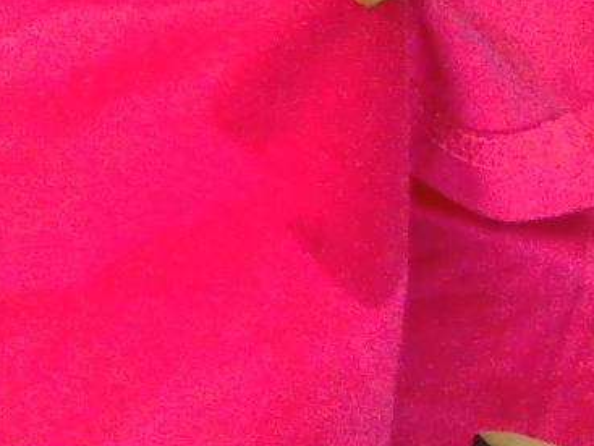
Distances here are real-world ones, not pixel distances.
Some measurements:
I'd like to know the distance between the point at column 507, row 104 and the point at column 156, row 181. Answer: 10.9 cm
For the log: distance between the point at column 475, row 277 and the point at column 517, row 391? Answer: 3.4 cm
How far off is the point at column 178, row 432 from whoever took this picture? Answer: 17.9 cm
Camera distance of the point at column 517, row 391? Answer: 18.3 cm
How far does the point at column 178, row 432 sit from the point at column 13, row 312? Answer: 6.6 cm
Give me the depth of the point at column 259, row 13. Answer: 21.1 cm
